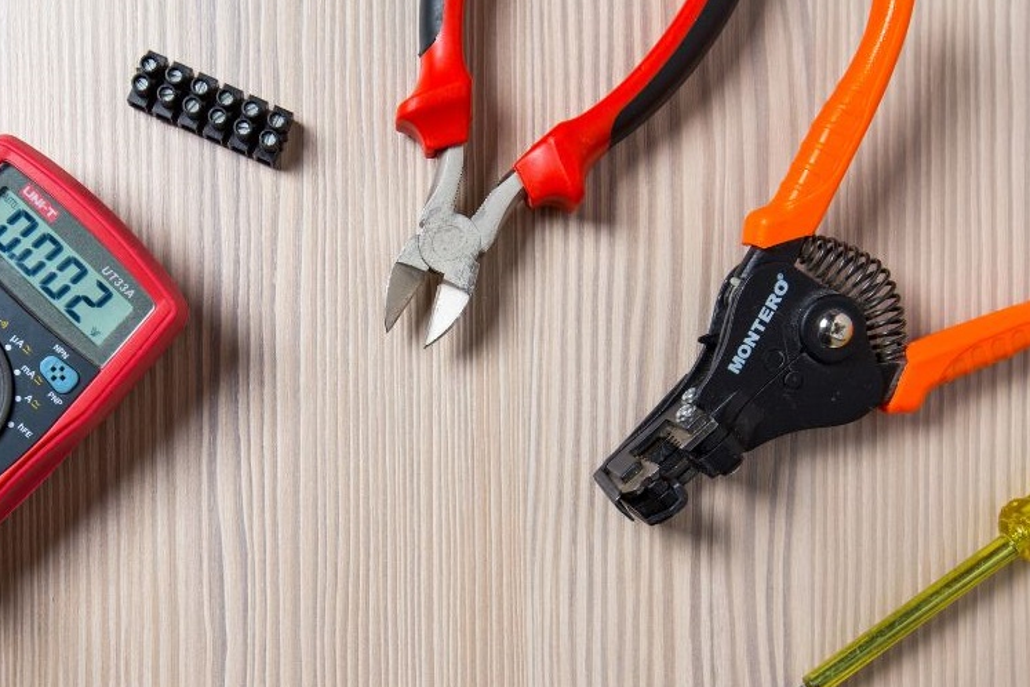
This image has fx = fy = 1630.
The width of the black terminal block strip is 1.7 centimetres.
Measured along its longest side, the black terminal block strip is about 5.1 centimetres.
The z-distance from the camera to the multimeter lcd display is 48.6 centimetres.
